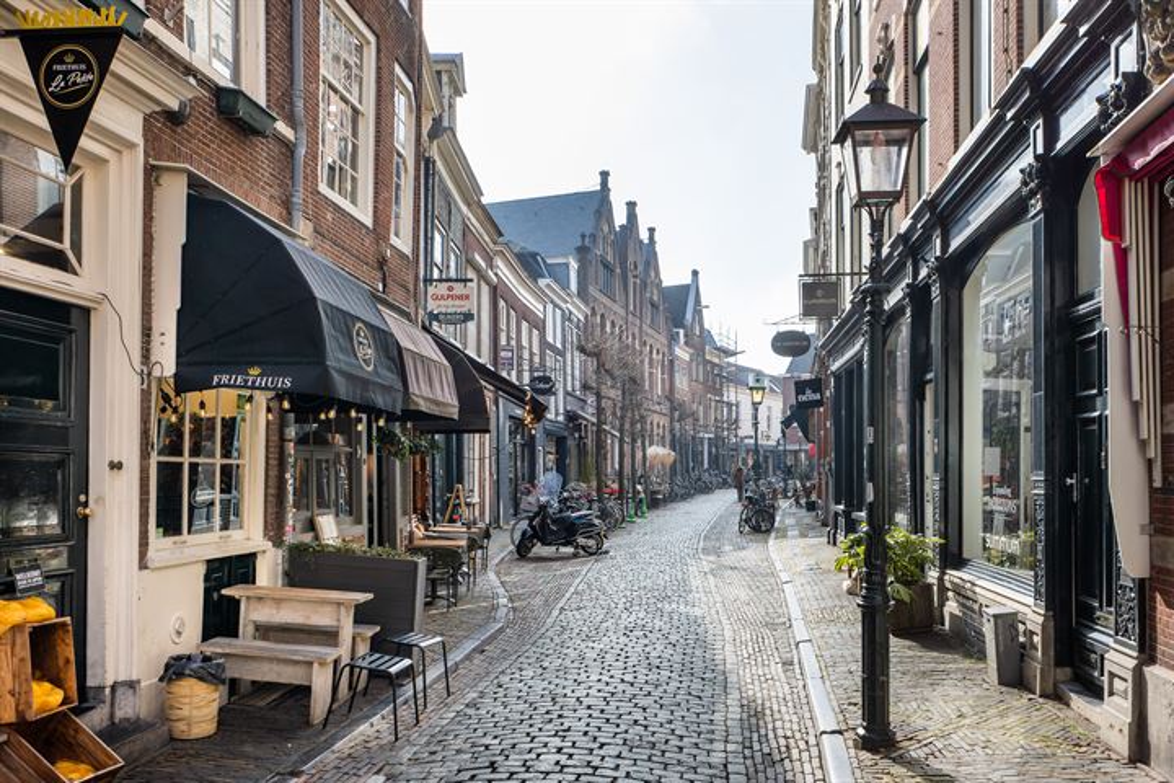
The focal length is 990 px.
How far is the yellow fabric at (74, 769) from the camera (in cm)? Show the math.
Edge pixels: (53, 763), (94, 775)
True span ≈ 20.6 cm
Span in pixels = √((94 - 53)² + (775 - 763)²) = 43 px
Distance from the camera = focal length · true span / span in pixels = 990 · 20.6 / 43 = 474.3 cm
